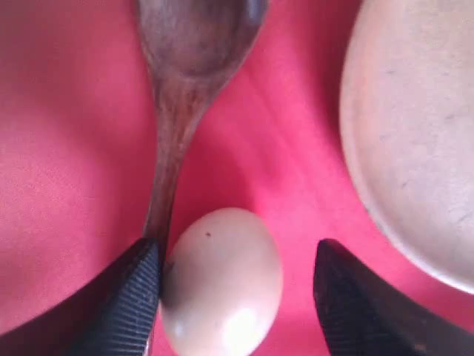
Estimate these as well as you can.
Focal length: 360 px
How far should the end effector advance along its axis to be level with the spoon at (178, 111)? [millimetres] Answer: Still 18 millimetres.
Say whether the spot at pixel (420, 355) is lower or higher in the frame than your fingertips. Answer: In the frame, the spot at pixel (420, 355) appears lower than the fingertips.
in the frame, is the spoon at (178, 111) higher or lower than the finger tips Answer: The spoon at (178, 111) is higher in the frame.
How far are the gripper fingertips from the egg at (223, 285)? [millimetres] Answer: Around 13 millimetres to the egg at (223, 285).
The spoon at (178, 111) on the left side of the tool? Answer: yes
